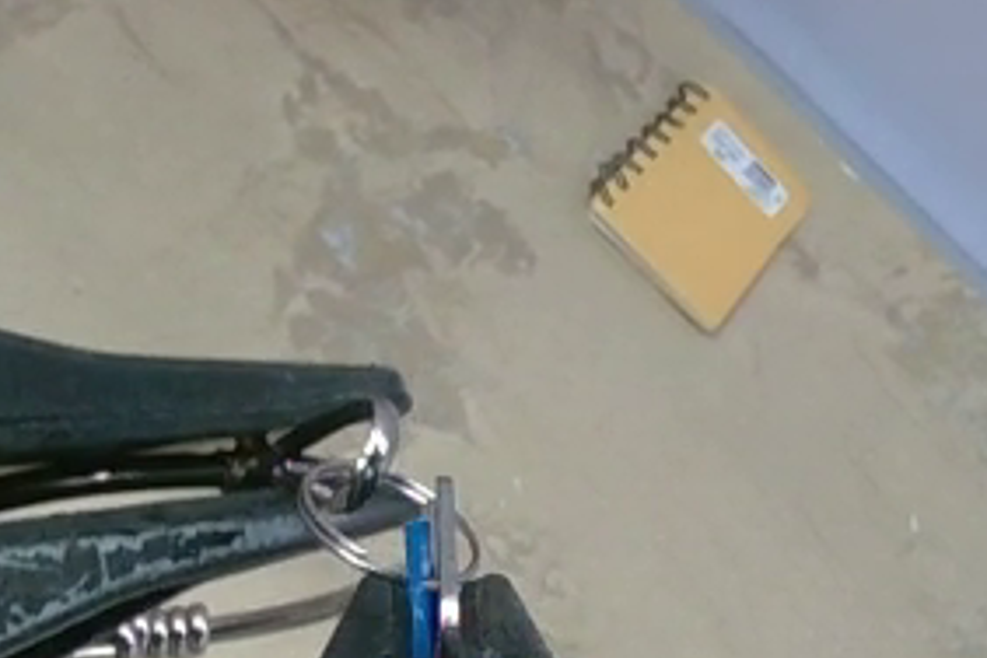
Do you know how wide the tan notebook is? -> 86 millimetres
